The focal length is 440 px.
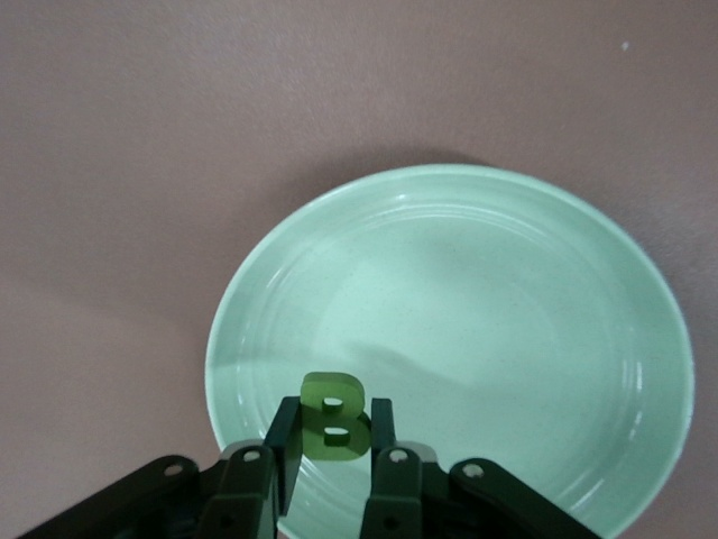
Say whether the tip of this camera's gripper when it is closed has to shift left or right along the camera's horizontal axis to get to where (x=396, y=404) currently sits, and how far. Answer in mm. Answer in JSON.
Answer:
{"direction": "right", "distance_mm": 27}

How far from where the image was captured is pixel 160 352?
217mm

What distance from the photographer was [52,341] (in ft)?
0.725

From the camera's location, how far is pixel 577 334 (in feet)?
0.623

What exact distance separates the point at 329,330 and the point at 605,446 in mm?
137

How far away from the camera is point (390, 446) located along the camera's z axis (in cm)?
12.4

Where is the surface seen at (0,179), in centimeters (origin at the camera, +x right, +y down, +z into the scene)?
(-16.7, -4.4, 20.0)

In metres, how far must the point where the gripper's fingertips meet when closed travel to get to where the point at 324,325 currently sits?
0.054

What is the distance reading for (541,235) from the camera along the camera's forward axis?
176 mm

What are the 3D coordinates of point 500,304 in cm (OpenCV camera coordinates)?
(6.1, 1.3, 19.1)

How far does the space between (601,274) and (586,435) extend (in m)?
0.079

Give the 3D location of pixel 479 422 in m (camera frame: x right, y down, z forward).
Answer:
(0.056, 0.071, 0.208)

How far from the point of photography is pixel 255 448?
0.120 m

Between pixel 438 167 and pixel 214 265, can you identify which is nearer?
pixel 438 167

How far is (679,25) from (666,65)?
13mm

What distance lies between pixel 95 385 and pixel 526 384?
21.7 cm

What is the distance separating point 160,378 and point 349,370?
9.8 centimetres

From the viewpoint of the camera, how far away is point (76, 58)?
0.182 metres

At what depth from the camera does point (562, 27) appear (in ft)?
0.535

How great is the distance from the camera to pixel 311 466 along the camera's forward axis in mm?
219

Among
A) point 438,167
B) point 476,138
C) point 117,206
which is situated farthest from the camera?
point 117,206

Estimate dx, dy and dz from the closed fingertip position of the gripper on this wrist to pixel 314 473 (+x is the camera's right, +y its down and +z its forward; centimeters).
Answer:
(-1.4, 3.9, 5.5)

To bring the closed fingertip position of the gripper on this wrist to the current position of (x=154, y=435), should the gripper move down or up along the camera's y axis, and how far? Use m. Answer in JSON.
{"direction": "down", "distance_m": 0.024}

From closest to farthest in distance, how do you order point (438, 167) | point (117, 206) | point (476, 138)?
point (438, 167)
point (476, 138)
point (117, 206)

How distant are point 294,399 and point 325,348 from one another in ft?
0.155

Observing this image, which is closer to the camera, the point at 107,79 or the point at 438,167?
the point at 438,167
